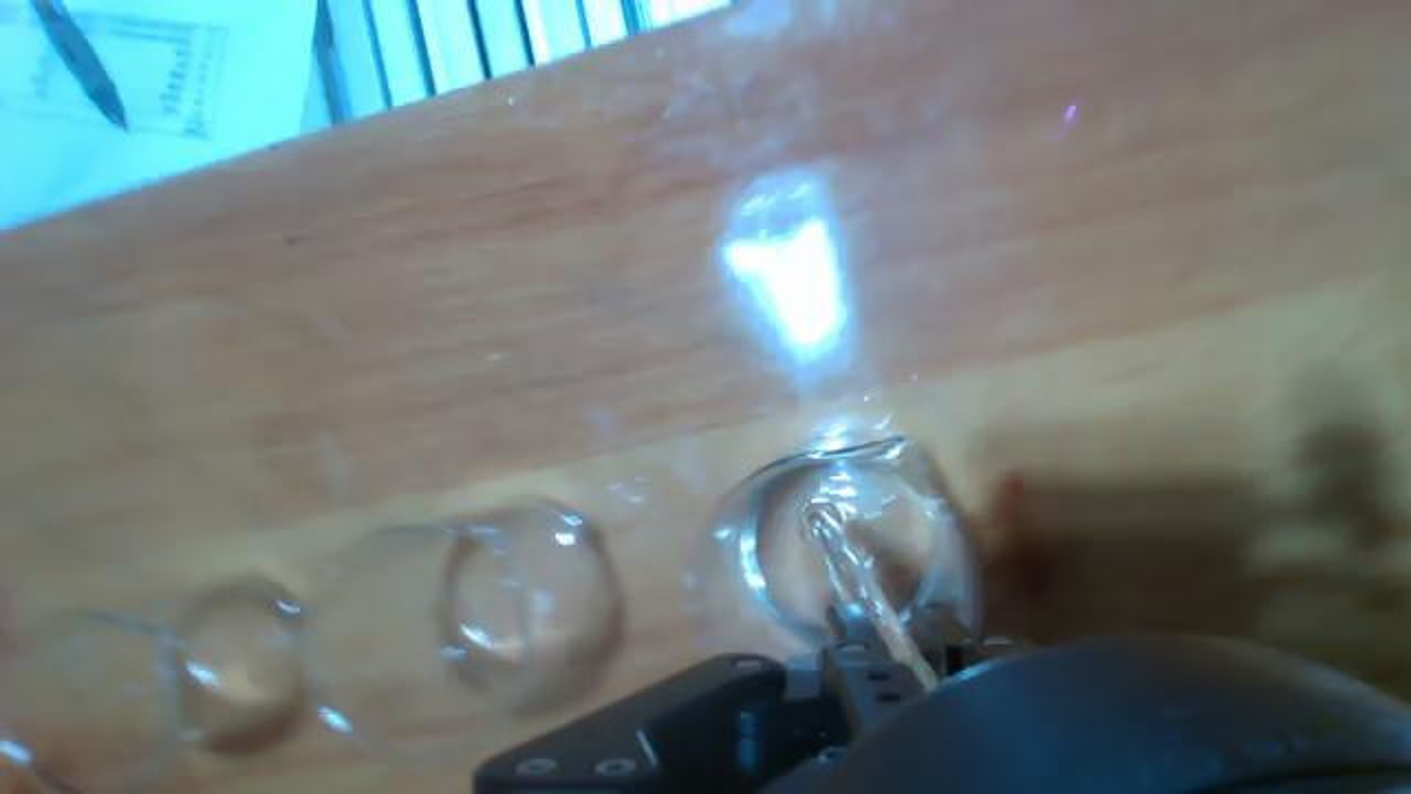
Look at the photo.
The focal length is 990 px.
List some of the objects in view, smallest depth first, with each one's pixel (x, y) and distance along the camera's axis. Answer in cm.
- clear glass cup: [874, 526]; 39.5 cm
- clear glass cup: [428, 645]; 43.6 cm
- white paper sheet: [199, 82]; 44.7 cm
- dark pen: [71, 45]; 45.7 cm
- clear glass cup: [91, 700]; 46.1 cm

